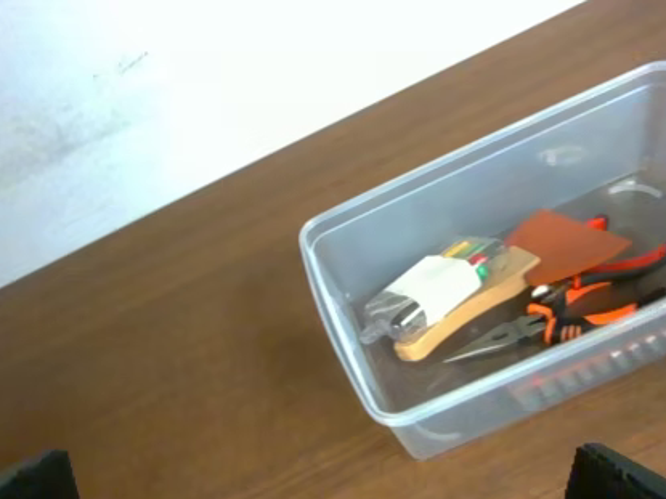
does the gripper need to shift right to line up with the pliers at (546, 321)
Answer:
Yes
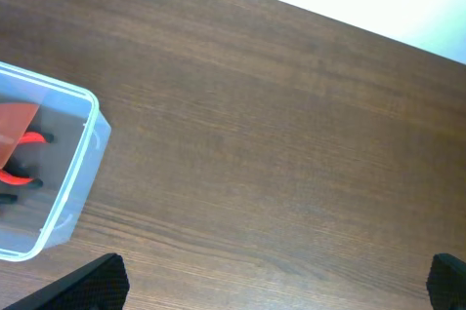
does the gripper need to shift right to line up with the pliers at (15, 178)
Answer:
No
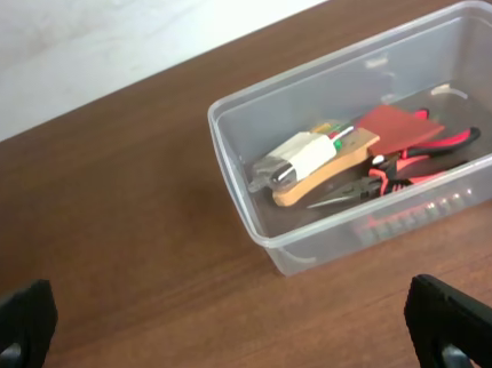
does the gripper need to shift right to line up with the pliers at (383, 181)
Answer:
Yes
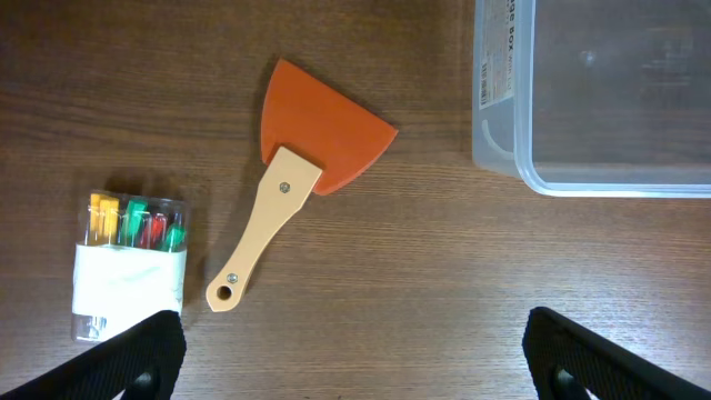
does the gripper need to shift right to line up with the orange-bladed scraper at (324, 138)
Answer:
No
